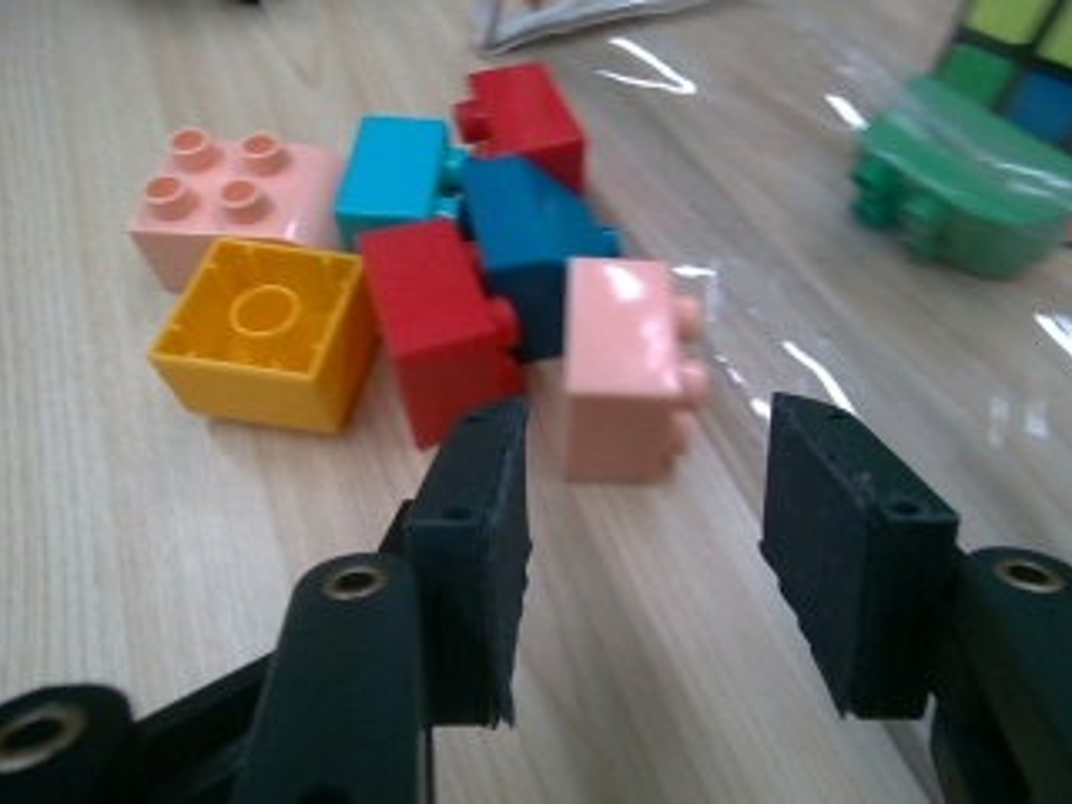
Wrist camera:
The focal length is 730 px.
width of the pale pink brick near <618, 373>? Reply in plain English. -> The real-world width of the pale pink brick near <618, 373> is close to 1.0 in.
What would the pale pink brick near <618, 373> measure tip to tip? Reply in plain English. -> Lengthwise, the pale pink brick near <618, 373> comes in at around 1.7 in.
Which has more distance from the camera: the green brick near <966, 189> or the pale pink brick near <618, 373>? Reply in plain English. -> Between the pale pink brick near <618, 373> and the green brick near <966, 189>, the more distant from the lens is the green brick.
